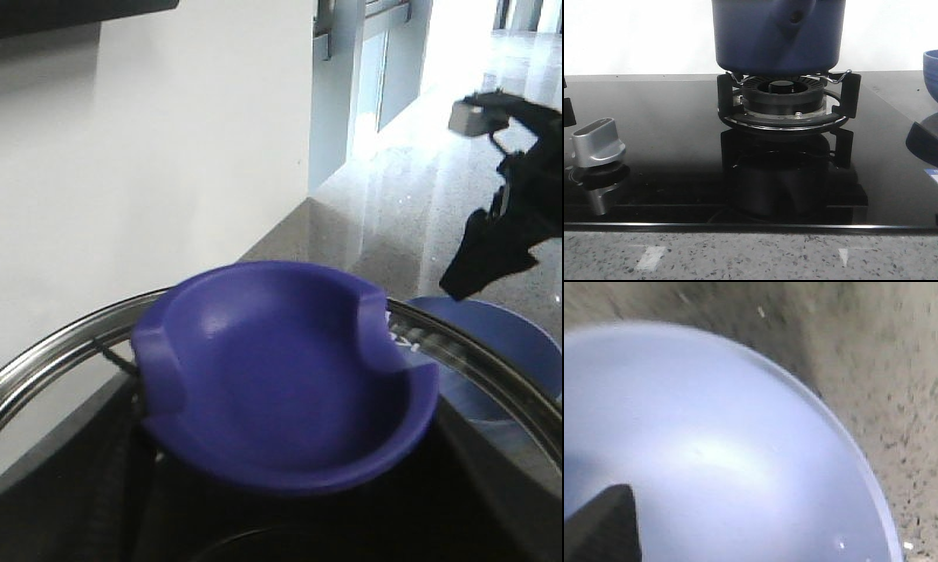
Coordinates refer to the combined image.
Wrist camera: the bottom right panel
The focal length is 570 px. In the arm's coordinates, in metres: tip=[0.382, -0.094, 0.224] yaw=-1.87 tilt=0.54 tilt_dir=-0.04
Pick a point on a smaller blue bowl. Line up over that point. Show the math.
Smaller blue bowl: at (655, 483)
Going straight down, the gripper lands at: (853, 500)
Offset right in the image ≈ -0.080 m
Offset up in the image ≈ 0.005 m
Image right, in the arm's axes = (cos(yaw), sin(yaw)) = (cos(-1.87), sin(-1.87)) = (-0.295, -0.956)
Image up, in the arm's axes = (-sin(yaw), cos(yaw)) = (0.956, -0.295)
Move = offset right × image right + offset up × image up = -0.080 × (-0.295, -0.956) + 0.005 × (0.956, -0.295) = (0.028, 0.075) m
Goal = tip + move = (0.382, -0.094) + (0.028, 0.075) = (0.410, -0.019) m
Distance to move = √(0.028² + 0.075²) = 0.080 m
Lined up to begin with (within 0.02 m)? 0.080 ≥ 0.02, so no
